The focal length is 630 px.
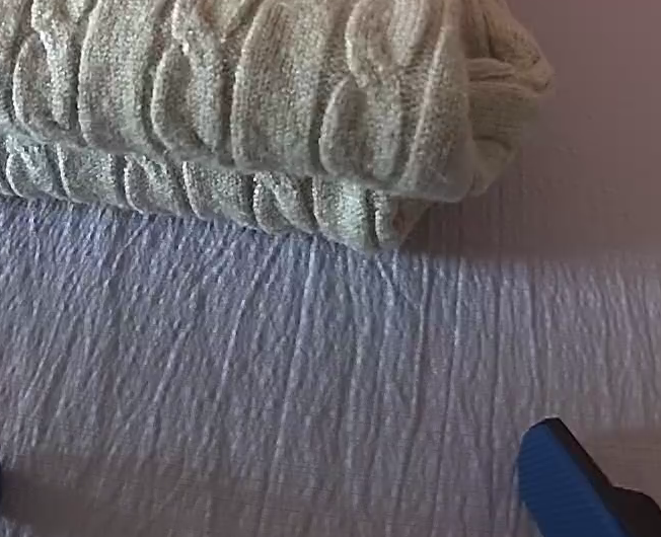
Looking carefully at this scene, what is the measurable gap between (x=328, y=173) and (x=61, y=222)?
0.071 meters

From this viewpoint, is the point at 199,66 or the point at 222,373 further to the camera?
the point at 222,373

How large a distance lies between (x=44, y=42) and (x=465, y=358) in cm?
10.3

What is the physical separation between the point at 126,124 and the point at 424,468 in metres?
0.084

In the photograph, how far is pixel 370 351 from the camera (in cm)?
12.8

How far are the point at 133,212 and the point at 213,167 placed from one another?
0.130 feet

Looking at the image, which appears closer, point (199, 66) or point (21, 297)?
point (199, 66)

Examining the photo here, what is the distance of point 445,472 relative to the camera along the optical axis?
117mm

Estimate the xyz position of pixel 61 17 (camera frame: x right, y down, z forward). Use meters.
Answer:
(-0.046, -0.044, 0.096)

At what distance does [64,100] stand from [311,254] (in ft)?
0.209

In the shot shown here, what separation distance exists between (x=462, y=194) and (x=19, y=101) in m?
0.081

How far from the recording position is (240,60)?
0.307ft

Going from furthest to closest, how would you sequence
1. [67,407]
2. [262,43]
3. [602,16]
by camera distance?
[602,16] > [67,407] > [262,43]

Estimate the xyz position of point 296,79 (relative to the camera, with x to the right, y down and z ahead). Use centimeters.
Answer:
(-0.5, -2.9, 9.4)

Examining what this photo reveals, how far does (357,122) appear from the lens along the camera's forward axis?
0.095 metres

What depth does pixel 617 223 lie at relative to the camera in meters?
0.154

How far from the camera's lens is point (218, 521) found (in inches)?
4.23

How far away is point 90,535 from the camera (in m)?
0.103

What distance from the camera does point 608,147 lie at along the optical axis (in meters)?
0.169

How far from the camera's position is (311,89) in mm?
94

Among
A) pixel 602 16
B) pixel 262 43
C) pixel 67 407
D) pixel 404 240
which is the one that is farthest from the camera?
pixel 602 16

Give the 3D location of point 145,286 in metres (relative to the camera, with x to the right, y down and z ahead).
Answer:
(-0.040, 0.004, 0.132)

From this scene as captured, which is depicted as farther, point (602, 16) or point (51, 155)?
point (602, 16)
